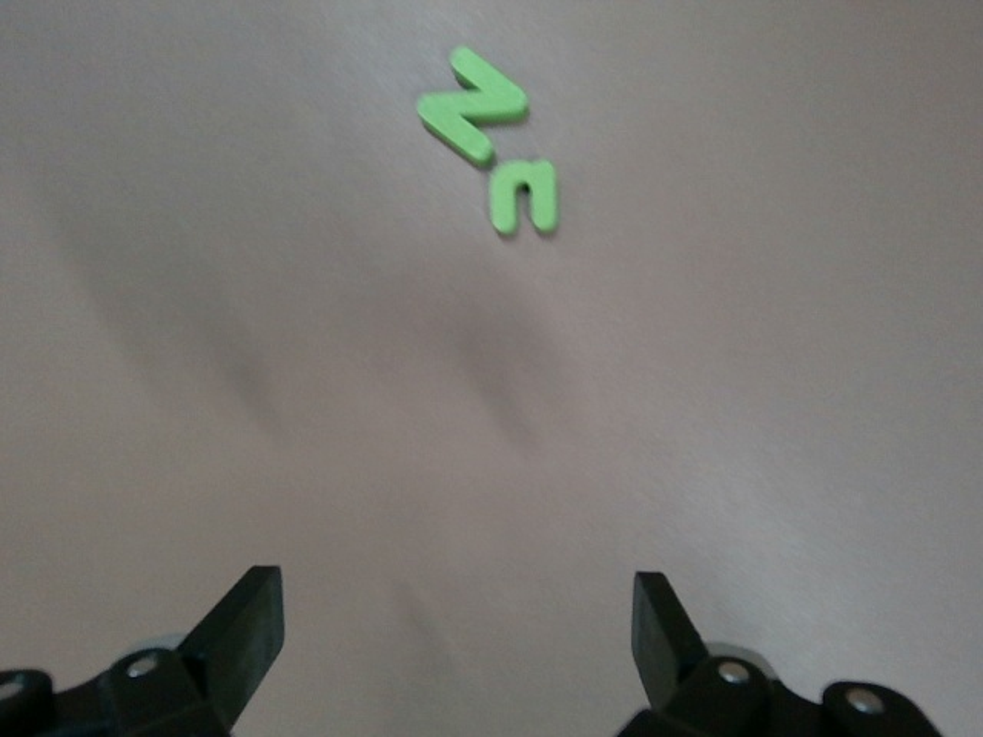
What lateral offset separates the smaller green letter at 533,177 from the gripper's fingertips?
right: 2.4 centimeters

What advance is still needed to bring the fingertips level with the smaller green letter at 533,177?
~6.0 centimeters

